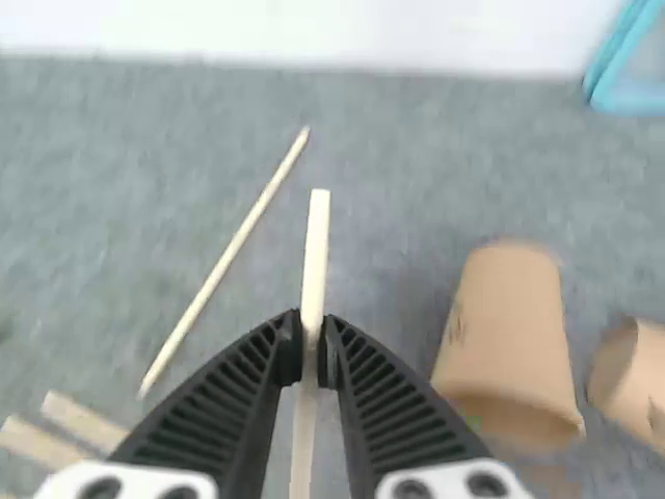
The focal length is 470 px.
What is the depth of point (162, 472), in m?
0.074
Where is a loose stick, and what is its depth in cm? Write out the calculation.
Pixel: (228, 260)
Endpoints: (139, 397), (309, 127)
Size in pixels = √((309 − 139)² + (397 − 127)²) = 319 px
True size ≈ 21.6 cm
Distance from the camera = focal length × true size ÷ size in pixels = 470 × 21.6 ÷ 319 = 31.8 cm
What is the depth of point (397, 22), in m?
0.351
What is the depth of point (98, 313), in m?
0.272
